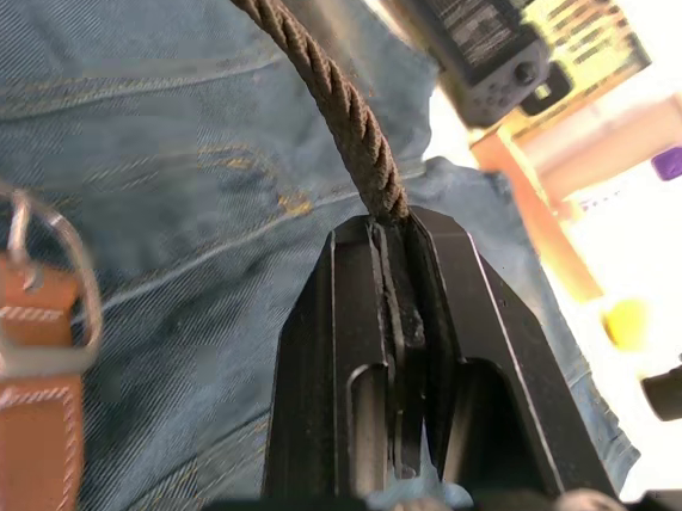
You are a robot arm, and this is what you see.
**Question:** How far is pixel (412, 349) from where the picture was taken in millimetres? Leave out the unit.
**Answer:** 63

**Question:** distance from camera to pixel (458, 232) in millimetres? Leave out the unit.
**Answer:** 78

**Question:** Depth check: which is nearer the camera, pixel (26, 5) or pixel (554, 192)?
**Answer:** pixel (26, 5)

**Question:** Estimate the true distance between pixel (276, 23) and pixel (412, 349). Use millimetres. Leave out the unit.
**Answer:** 57

